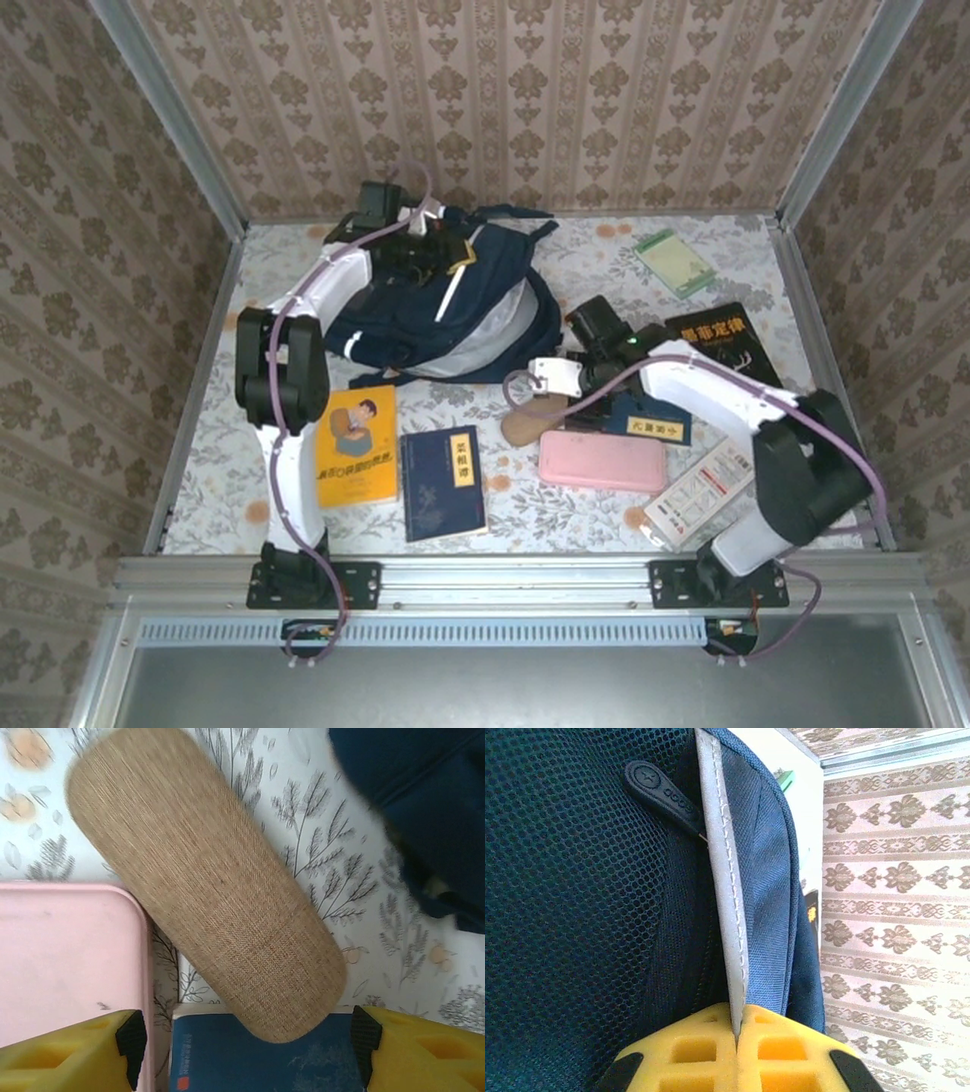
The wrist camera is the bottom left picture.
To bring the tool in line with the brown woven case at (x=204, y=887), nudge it left.
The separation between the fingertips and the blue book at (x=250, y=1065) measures 8.5 centimetres.
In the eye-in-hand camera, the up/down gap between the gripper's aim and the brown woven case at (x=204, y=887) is 2.9 centimetres up.
